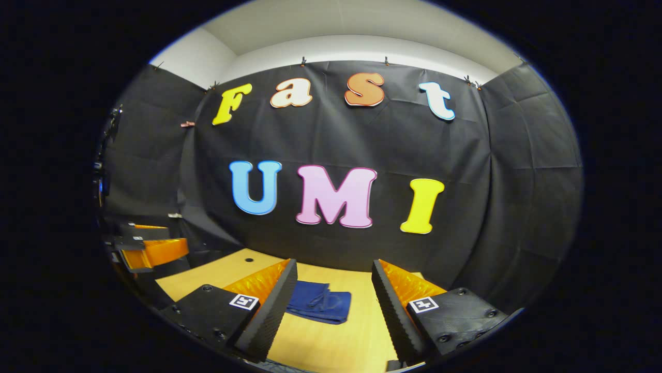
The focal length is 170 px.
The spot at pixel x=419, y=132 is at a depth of 65 cm.
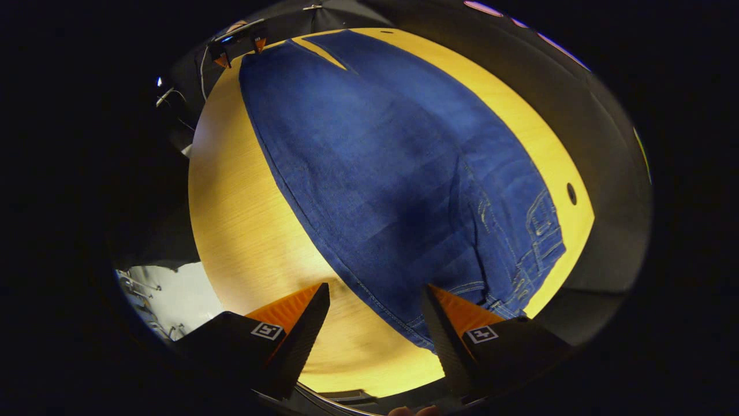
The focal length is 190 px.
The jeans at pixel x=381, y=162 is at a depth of 17 cm.
